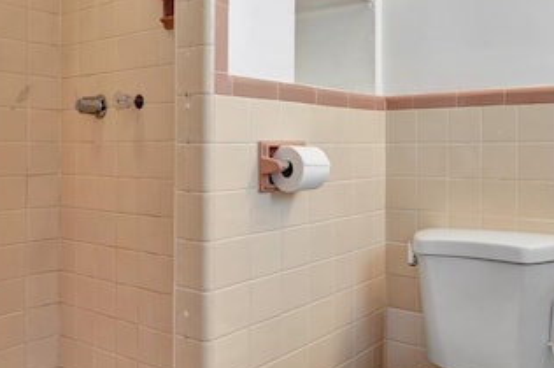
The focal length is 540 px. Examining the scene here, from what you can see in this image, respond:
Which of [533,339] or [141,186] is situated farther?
[141,186]

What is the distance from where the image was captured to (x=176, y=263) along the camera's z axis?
1.34m

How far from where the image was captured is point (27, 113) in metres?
2.11

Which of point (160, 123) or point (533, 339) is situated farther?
point (160, 123)

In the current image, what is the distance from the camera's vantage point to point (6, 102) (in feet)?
6.75

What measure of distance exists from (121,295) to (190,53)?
3.27ft

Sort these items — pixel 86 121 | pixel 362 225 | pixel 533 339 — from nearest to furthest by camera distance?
pixel 533 339, pixel 362 225, pixel 86 121

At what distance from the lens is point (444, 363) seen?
4.95 feet

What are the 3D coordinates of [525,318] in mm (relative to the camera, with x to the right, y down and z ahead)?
(659, 358, 1363)

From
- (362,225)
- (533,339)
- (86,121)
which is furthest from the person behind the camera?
(86,121)

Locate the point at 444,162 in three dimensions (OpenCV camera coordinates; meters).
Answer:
(0.55, -0.07, 1.70)

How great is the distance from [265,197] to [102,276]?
34.9 inches

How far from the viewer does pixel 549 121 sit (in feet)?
4.85

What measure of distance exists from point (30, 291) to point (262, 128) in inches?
48.3

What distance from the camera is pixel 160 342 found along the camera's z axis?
1.85 m

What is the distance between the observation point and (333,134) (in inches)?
64.2

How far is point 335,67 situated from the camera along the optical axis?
195 cm

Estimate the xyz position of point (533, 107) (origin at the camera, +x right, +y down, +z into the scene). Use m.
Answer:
(0.77, -0.23, 1.51)

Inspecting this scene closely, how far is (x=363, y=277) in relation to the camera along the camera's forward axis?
1781 millimetres

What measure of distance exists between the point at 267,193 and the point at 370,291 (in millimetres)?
623

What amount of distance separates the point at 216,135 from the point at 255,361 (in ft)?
1.90

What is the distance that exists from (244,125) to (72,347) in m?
1.28
